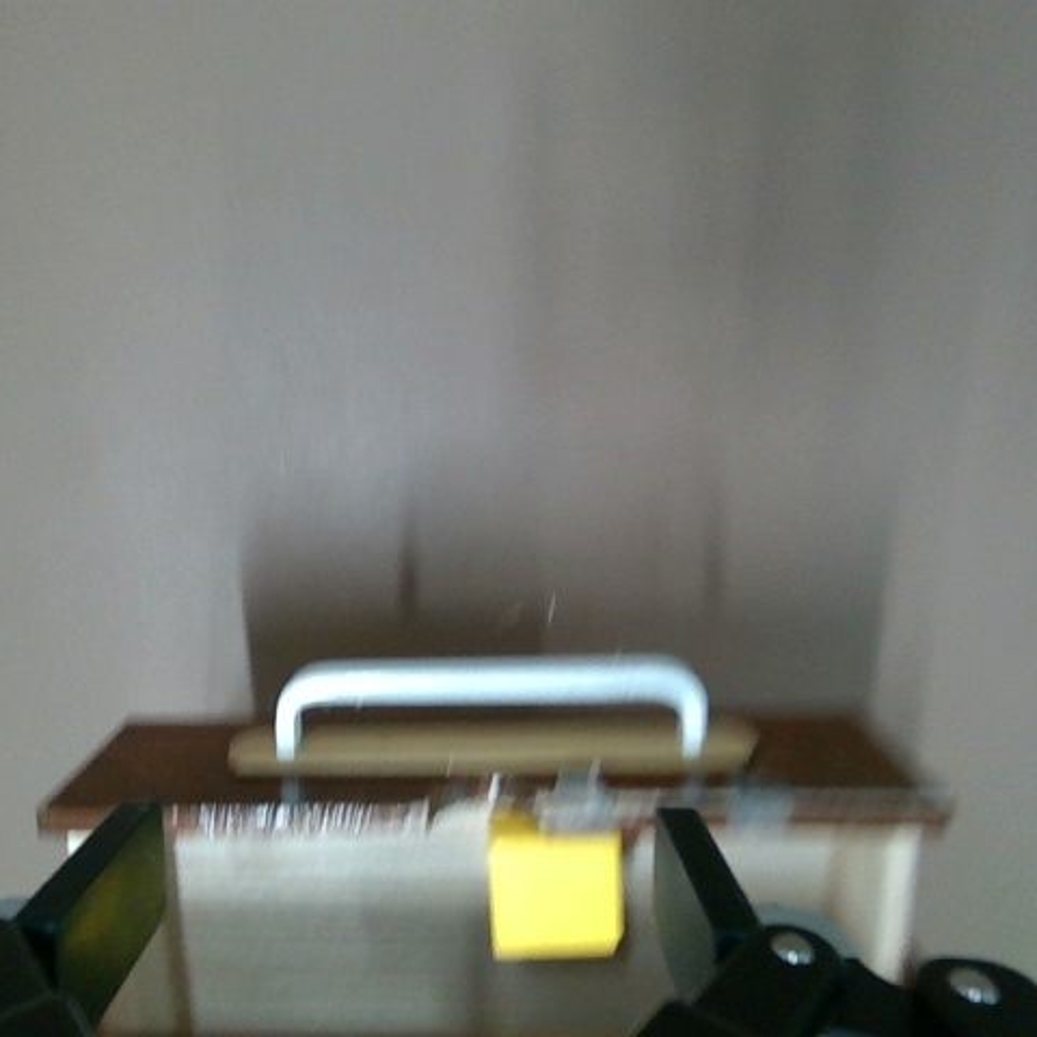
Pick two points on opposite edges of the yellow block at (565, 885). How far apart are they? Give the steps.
Physical size ≈ 5.6 cm
Edges: (491, 885), (621, 885)
Apparent size = 621 - 491 = 130 px
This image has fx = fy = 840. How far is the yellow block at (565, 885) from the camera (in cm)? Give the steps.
Distance = focal length * physical size / apparent size = 840 * 5.6 / 130 = 36.2 cm
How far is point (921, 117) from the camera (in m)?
0.401
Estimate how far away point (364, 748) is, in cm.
31.9
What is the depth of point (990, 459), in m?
0.442
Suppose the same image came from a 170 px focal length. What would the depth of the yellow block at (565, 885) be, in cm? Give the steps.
Distance = focal length * physical size / apparent size = 170 * 5.6 / 130 = 7.3 cm
